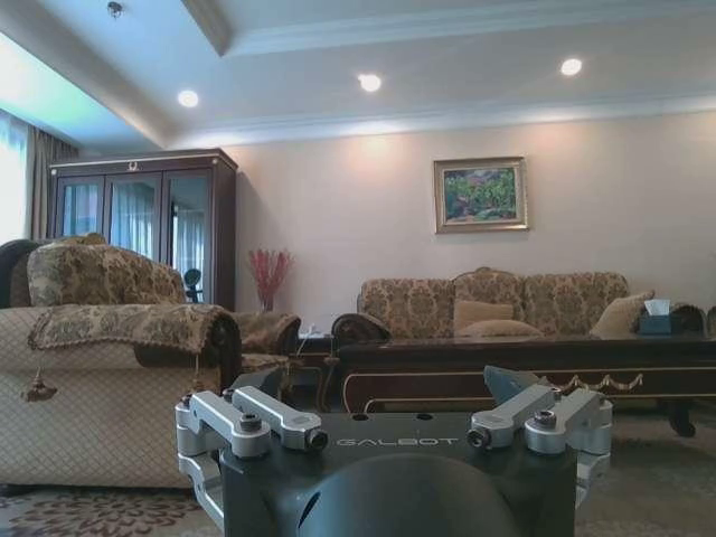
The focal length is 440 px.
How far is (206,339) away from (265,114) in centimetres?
312.5

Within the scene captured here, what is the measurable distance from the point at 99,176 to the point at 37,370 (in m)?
2.825

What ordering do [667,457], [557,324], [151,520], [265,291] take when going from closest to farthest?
[151,520]
[667,457]
[557,324]
[265,291]

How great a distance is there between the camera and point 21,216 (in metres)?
3.719

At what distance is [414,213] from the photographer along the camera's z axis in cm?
388.5

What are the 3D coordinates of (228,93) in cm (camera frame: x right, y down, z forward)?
(-109.5, -150.3, 365.1)

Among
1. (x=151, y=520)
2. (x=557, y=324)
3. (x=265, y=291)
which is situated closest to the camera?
(x=151, y=520)

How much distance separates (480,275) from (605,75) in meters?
1.905

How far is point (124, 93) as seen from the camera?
11.654 feet

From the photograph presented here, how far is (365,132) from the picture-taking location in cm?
403.1

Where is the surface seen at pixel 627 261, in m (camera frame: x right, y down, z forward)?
(2.216, -0.104, 3.635)

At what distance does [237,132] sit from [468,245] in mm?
2390

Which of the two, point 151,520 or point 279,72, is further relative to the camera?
point 279,72

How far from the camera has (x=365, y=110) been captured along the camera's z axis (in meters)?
3.999

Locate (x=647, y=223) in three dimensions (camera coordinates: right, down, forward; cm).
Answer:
(240.1, -42.3, 365.9)

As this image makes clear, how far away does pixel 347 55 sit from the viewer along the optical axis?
3189 millimetres

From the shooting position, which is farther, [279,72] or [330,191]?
[330,191]

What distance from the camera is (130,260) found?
6.800 ft

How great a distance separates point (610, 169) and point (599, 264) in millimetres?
837

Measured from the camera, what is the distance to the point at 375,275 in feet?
12.627

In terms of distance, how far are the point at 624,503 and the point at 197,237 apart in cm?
334.7

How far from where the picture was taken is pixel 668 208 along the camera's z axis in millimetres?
3655

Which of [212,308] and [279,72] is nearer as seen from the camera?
[212,308]
